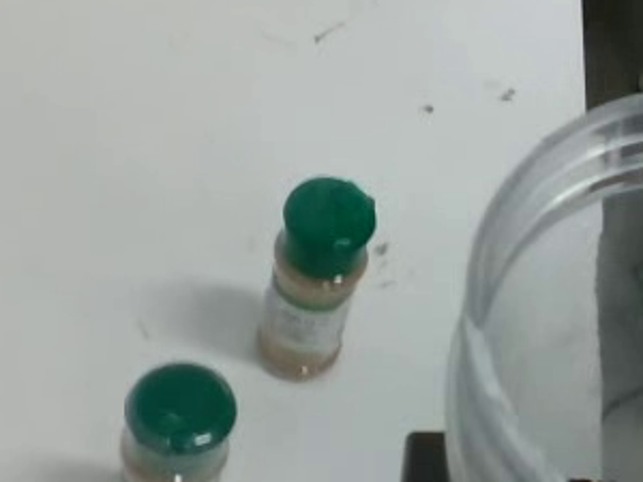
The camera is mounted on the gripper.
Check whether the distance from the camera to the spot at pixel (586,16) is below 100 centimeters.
no
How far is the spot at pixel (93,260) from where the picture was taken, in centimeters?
approx. 59.4 centimeters
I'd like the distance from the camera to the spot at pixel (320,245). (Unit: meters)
approx. 0.496 meters
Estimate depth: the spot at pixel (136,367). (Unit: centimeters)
approx. 56.4 centimeters
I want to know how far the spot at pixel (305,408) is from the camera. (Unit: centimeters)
approx. 56.4 centimeters
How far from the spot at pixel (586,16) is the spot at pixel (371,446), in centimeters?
approx. 109.8 centimeters
